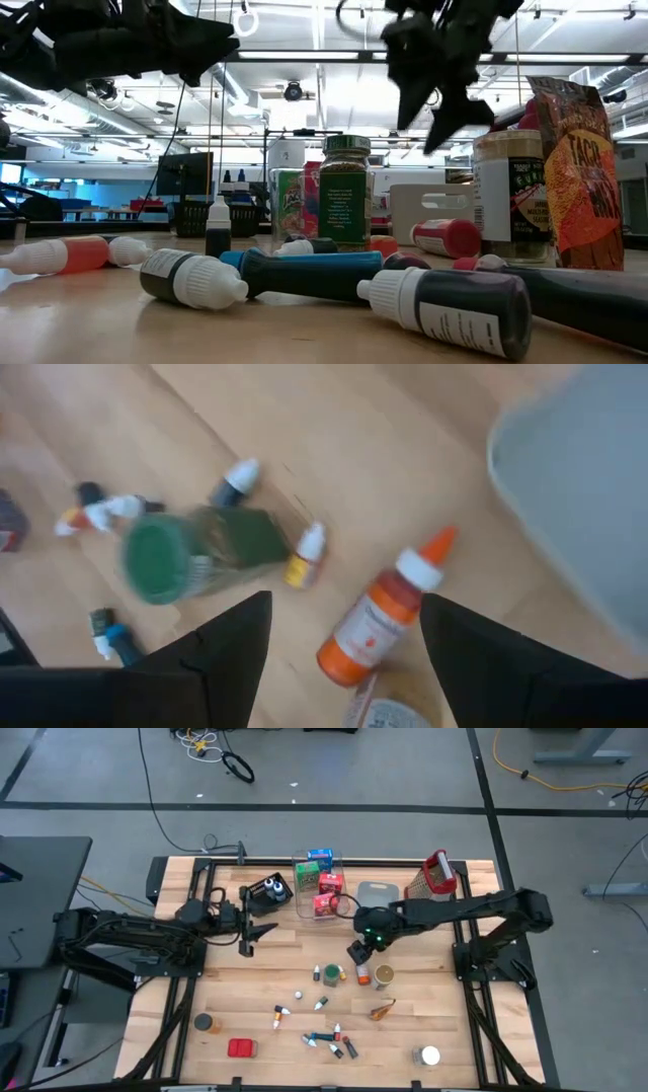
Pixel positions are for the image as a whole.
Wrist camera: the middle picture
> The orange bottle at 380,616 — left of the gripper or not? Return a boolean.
false
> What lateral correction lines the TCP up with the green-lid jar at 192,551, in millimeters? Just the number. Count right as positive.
-70
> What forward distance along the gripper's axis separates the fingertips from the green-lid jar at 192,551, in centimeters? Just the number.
4.5
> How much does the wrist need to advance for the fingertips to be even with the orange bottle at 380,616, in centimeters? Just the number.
7.4
